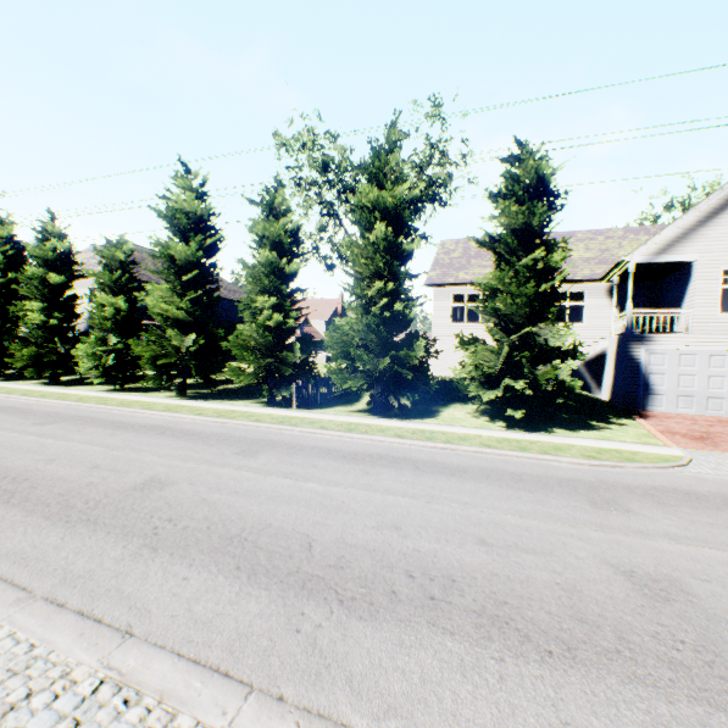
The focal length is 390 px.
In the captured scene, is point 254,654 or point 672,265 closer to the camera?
point 254,654

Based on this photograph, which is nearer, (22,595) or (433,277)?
(22,595)

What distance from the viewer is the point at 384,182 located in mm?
15776

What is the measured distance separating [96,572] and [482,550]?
15.5 ft

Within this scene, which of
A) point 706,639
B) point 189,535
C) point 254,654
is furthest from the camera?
point 189,535

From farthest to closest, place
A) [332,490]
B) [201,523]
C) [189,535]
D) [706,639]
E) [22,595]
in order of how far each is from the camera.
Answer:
[332,490], [201,523], [189,535], [22,595], [706,639]

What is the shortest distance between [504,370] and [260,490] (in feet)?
33.3

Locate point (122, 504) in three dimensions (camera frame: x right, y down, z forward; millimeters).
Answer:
(-3979, 2310, 6514)

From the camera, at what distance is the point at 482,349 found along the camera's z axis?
14.5m

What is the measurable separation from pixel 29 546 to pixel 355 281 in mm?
13445

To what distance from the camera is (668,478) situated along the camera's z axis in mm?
8866

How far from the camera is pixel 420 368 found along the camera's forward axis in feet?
57.0

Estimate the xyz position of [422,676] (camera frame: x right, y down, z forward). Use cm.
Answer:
(48, 254, 318)

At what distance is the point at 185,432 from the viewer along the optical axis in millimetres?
12309

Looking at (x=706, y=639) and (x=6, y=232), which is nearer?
(x=706, y=639)

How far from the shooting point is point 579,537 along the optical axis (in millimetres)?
5789

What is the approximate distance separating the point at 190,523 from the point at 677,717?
5747mm

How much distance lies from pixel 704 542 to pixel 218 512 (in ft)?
24.3

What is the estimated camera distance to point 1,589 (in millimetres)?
4159

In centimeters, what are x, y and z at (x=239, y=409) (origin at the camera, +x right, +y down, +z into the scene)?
(-532, 193, 1684)

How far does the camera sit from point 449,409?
54.0 feet

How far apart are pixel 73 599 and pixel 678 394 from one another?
21308 millimetres

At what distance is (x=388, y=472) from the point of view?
873 centimetres
